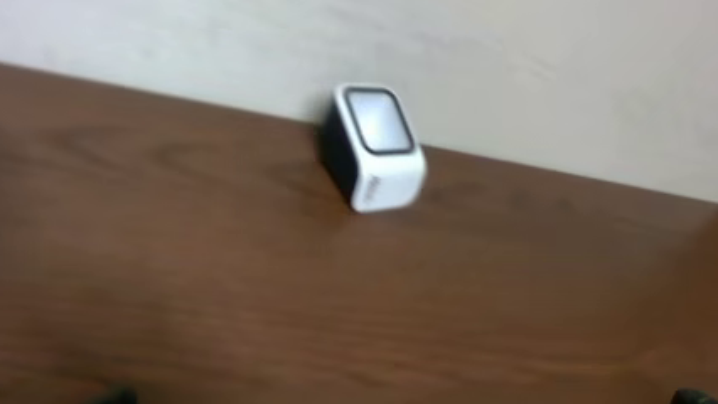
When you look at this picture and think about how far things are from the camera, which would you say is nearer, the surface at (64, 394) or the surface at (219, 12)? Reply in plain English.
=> the surface at (64, 394)
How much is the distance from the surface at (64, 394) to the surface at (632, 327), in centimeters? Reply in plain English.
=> ~57.1 centimeters
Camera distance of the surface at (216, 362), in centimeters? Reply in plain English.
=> About 40.7 centimeters from the camera.
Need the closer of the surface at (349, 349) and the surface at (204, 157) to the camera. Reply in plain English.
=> That would be the surface at (349, 349).
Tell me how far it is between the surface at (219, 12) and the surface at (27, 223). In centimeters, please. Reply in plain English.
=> It's about 26.7 centimeters.
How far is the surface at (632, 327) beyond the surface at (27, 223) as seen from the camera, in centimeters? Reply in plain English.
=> Looks like 17.5 centimeters.
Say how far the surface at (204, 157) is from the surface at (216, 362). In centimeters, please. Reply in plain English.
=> 23.1 centimeters
